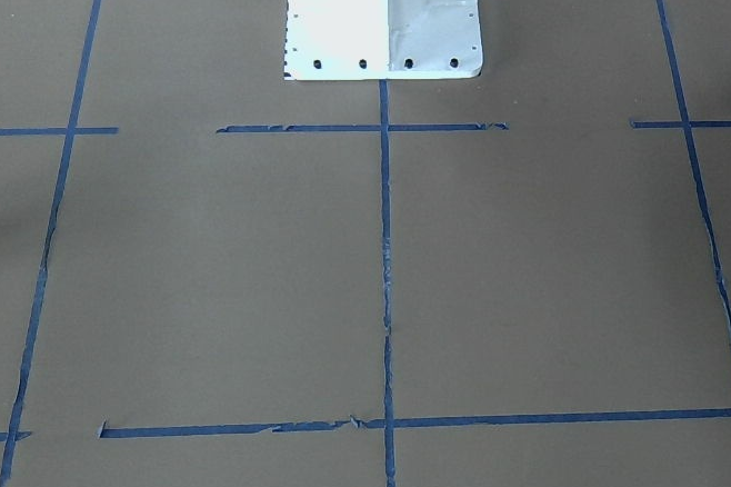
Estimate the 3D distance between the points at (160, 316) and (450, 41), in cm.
52.8
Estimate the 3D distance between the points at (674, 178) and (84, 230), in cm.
73.0
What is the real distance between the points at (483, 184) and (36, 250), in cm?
54.0
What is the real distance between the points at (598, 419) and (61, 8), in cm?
90.2
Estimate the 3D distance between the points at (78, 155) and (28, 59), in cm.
17.6
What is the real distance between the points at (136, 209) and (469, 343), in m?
0.433
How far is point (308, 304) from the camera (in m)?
0.888
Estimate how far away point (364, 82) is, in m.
1.018
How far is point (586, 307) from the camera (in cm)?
90.6
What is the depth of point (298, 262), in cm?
91.2
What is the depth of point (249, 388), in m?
0.845
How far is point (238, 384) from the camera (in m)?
0.845
